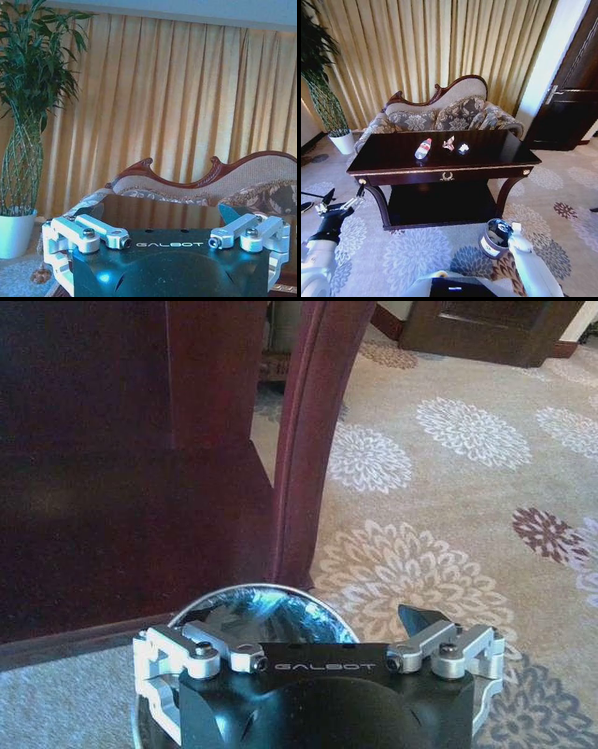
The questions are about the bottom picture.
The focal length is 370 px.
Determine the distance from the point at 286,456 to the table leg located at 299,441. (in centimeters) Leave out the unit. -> 2.8
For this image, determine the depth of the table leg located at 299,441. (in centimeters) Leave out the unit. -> 47.3
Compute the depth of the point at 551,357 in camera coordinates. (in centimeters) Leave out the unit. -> 214.8
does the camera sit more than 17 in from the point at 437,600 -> yes
